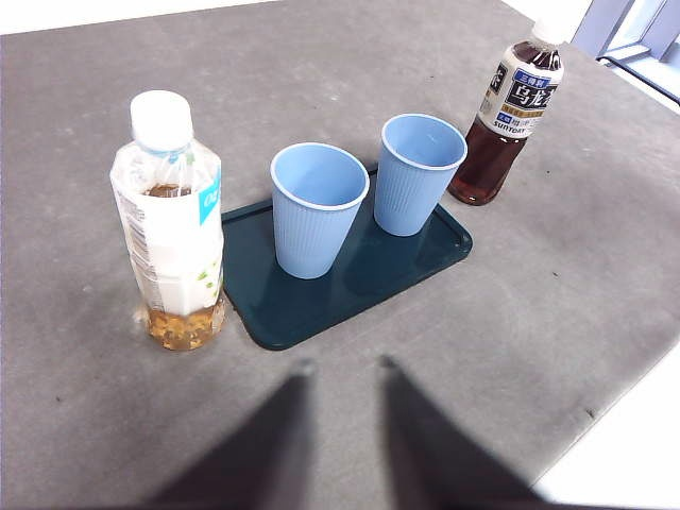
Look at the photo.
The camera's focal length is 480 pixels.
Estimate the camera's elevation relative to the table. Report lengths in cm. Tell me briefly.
The camera is 37 cm above the table.
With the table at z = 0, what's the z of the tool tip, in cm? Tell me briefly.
The fingertips are 26 cm off the table.
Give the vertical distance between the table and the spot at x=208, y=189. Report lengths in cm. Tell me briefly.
Relative to the table, the height of the spot at x=208, y=189 is 17 cm.
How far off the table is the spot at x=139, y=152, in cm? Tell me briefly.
Relative to the table, the height of the spot at x=139, y=152 is 20 cm.
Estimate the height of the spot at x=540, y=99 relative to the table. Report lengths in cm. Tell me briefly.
The spot at x=540, y=99 is 15 cm above the table.
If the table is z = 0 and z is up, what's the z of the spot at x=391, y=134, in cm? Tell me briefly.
Relative to the table, the height of the spot at x=391, y=134 is 10 cm.
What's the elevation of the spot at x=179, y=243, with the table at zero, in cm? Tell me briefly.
Relative to the table, the height of the spot at x=179, y=243 is 14 cm.
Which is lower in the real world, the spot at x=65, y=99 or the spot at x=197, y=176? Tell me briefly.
The one that's lower is the spot at x=65, y=99.
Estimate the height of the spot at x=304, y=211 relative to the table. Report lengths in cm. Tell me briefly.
The spot at x=304, y=211 is 11 cm above the table.
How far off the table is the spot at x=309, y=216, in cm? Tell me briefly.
Measured up from the table, the spot at x=309, y=216 is at 10 cm.
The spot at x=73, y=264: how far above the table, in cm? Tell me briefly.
Relative to the table, the height of the spot at x=73, y=264 is 0 cm.
